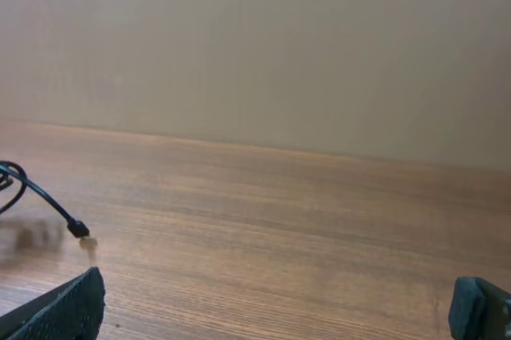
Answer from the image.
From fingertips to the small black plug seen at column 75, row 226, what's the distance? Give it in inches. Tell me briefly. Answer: roughly 15.2 inches
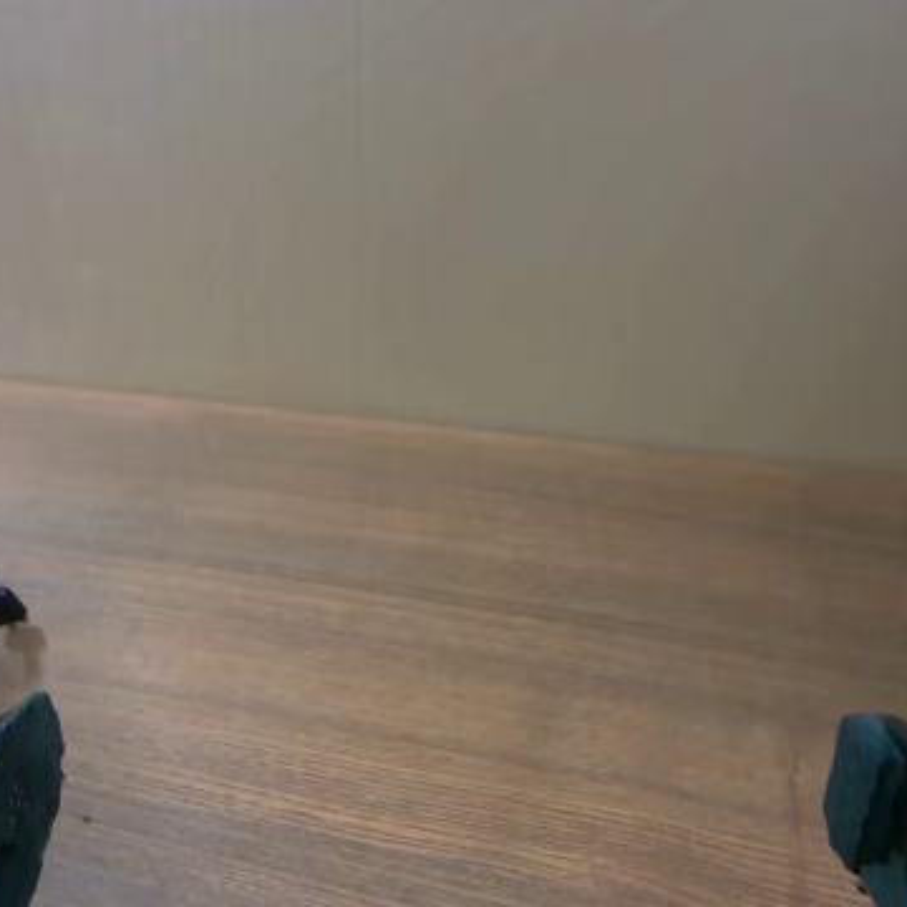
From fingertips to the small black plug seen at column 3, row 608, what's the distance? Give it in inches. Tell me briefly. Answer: roughly 15.2 inches
